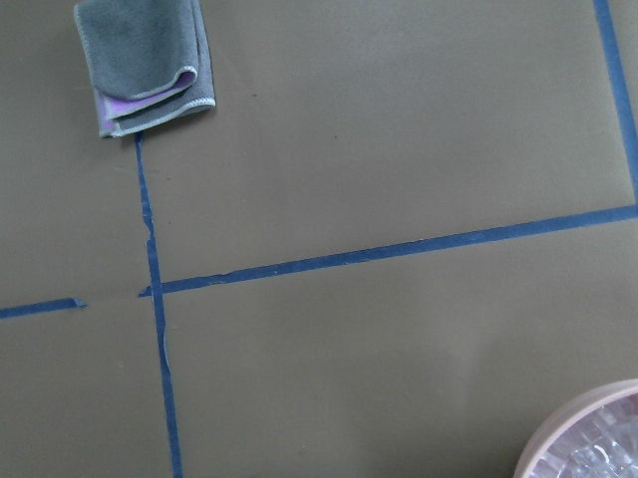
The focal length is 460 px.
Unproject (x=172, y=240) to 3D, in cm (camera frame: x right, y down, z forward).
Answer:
(-13.4, 0.3, 41.9)

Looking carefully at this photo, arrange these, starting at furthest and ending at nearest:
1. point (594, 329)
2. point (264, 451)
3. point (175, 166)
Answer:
1. point (175, 166)
2. point (264, 451)
3. point (594, 329)

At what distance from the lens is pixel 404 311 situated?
37.2 cm

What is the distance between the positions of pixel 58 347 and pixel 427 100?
406 mm

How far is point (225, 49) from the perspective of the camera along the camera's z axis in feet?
1.368

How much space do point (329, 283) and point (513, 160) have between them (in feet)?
0.577

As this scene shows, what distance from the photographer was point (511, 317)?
35.4 centimetres

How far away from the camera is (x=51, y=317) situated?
442mm

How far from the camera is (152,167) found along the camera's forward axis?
1.401ft

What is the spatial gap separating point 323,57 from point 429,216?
0.540 ft

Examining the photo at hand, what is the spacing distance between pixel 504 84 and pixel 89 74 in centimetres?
36.8

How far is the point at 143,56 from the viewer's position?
1.377 ft

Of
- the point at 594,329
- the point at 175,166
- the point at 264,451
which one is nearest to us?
the point at 594,329

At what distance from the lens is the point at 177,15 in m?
0.402

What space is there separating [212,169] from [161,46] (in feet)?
0.392

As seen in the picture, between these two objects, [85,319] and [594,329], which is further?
[85,319]

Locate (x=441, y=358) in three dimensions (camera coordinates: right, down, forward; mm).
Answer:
(95, 96, 364)

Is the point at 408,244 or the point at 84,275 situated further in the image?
the point at 84,275

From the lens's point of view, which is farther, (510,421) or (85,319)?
(85,319)

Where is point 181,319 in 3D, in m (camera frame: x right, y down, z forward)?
(-0.124, 0.073, 0.413)

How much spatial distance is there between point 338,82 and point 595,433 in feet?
1.036

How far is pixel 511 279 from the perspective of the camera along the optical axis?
355mm

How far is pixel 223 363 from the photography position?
0.402 metres
